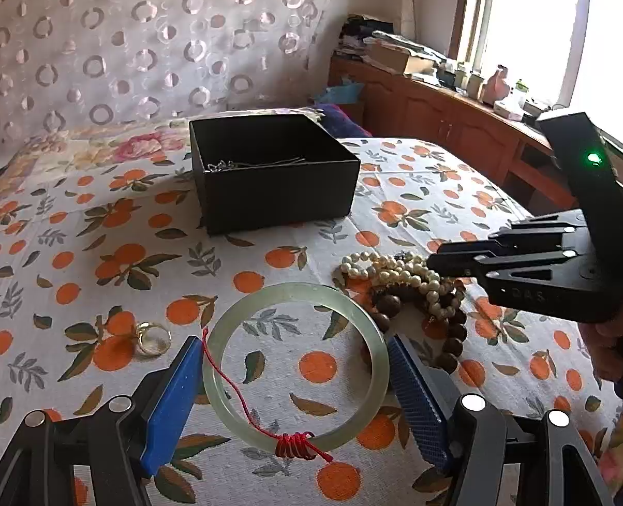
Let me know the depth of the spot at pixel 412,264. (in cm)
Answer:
22.7 centimeters.
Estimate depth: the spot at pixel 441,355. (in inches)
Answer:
7.2 inches.
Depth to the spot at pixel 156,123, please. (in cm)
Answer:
113.7 centimeters.
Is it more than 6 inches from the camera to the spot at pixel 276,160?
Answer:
Yes.
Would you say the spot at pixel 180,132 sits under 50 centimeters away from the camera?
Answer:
No.
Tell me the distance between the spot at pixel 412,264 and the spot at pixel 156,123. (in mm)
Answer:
1283 millimeters.
